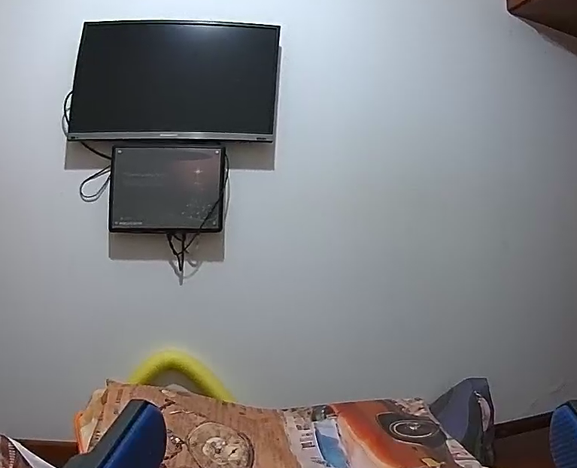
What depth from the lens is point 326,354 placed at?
1694mm

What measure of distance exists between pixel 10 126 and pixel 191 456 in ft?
4.54

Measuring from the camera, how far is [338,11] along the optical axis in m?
1.69

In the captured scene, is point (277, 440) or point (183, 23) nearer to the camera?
point (277, 440)

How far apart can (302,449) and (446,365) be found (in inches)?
43.59

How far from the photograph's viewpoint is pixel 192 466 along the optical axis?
71.4 cm

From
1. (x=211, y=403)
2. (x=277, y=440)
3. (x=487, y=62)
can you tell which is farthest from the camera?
(x=487, y=62)

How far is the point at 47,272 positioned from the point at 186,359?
23.54 inches

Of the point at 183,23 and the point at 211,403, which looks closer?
the point at 211,403

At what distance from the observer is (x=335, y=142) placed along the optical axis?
169.5 centimetres

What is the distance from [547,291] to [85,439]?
196.8 centimetres

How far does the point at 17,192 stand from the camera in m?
1.47

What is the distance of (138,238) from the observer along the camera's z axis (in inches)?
61.59

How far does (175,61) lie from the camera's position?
150.9cm

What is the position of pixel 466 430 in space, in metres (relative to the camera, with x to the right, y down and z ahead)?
(0.641, 0.719, 1.495)

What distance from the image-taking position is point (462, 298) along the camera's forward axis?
1.81 m

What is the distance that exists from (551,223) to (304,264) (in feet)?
3.88

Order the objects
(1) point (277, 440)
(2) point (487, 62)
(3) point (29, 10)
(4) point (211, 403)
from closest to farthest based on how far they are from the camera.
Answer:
(1) point (277, 440)
(4) point (211, 403)
(3) point (29, 10)
(2) point (487, 62)

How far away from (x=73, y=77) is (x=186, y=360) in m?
1.11

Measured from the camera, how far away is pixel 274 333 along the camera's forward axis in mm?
1656

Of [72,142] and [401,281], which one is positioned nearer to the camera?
[72,142]

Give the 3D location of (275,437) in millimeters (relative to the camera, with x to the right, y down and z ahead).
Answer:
(-36, 428, 913)

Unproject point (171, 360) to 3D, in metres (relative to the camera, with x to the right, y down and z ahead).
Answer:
(-0.419, 0.435, 1.552)
